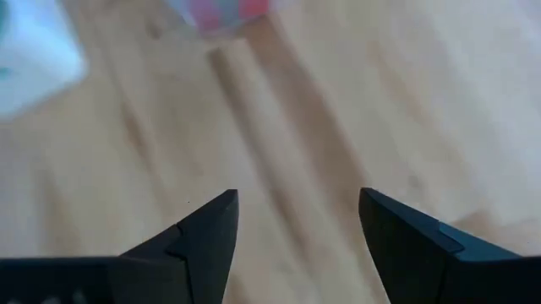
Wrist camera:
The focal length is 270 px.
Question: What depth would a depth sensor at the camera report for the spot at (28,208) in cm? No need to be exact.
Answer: 26

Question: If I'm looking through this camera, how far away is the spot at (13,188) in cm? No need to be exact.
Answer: 27

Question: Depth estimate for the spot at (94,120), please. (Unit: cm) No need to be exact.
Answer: 27

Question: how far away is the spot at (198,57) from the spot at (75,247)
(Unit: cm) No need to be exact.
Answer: 22

